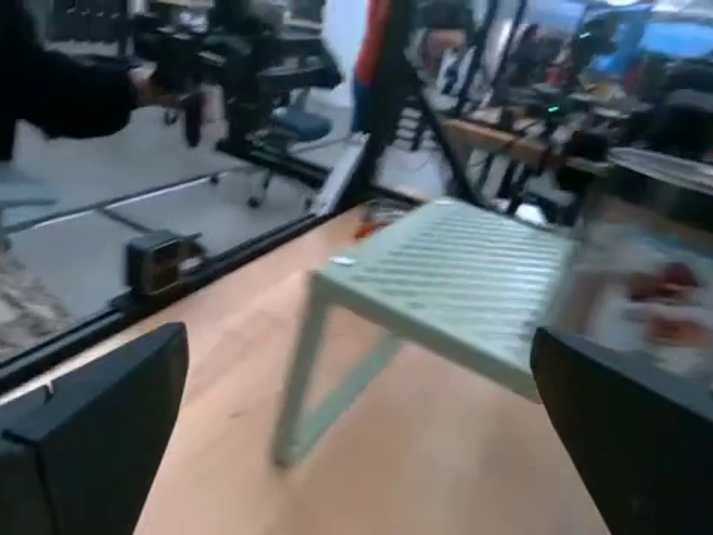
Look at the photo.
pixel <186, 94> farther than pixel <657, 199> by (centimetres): 50.8
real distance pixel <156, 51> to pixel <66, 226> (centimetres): 164.5
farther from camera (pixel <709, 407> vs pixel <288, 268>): pixel <288, 268>
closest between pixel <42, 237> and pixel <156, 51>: pixel <156, 51>
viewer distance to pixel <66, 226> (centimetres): 197.9
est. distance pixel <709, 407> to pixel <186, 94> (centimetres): 73.8
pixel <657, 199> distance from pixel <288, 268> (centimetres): 39.9
